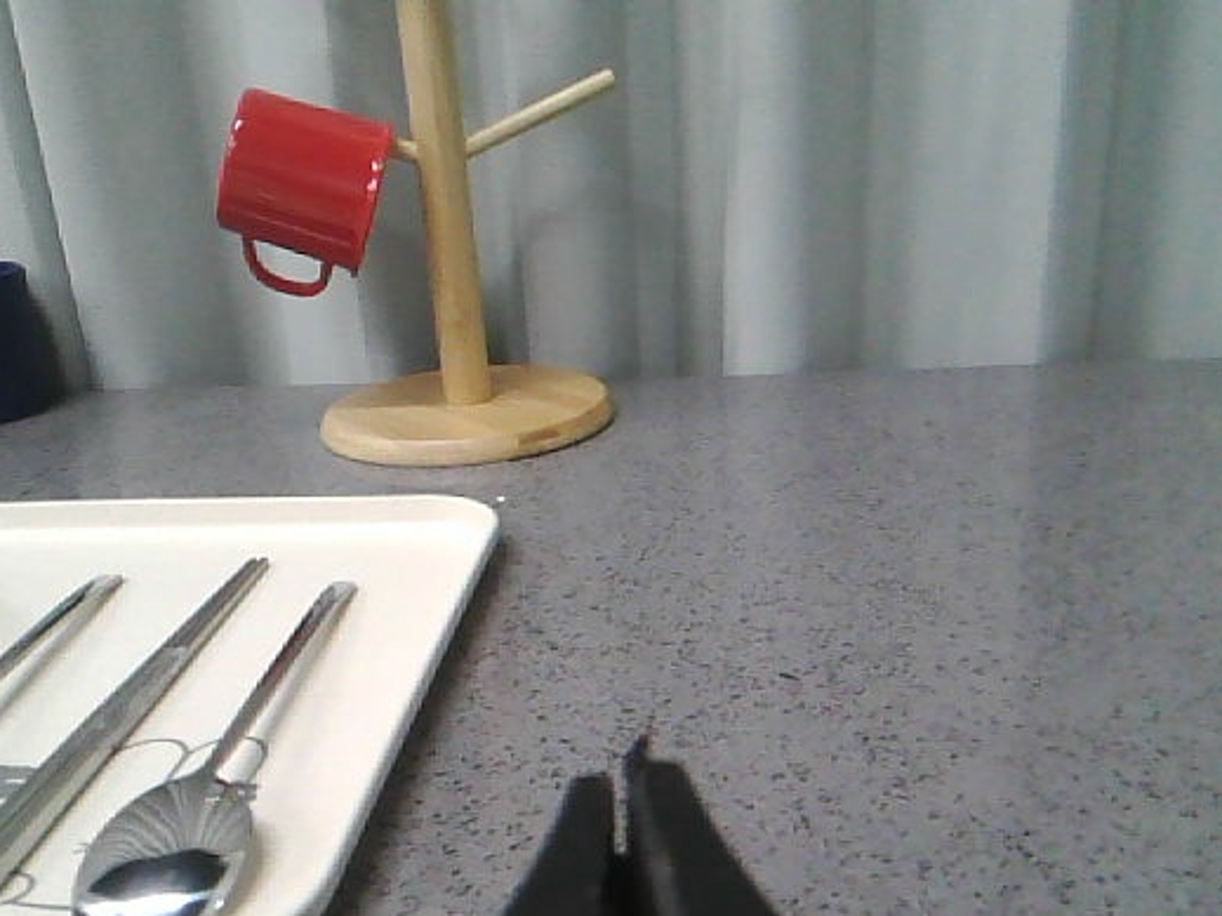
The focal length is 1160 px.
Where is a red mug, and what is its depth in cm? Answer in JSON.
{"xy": [302, 166], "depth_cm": 50.9}
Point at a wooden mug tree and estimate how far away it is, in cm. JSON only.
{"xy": [469, 410], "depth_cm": 57.9}
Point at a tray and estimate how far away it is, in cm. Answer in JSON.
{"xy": [5, 559], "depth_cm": 45.4}
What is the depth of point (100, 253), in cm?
68.3
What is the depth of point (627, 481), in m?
0.508
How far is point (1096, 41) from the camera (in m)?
0.583
